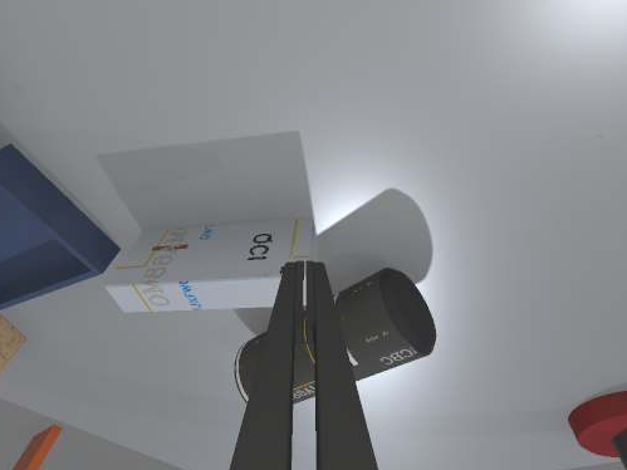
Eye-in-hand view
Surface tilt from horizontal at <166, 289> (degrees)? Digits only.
2
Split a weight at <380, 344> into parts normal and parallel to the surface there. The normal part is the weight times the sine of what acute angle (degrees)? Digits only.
66
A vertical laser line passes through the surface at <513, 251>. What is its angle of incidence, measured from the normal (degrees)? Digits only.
0
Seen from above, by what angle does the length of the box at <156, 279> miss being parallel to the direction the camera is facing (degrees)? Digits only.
77
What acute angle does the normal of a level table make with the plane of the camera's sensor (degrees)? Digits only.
50
